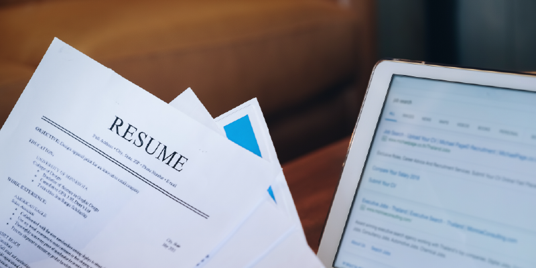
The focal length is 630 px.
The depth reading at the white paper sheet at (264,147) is 566 millimeters.
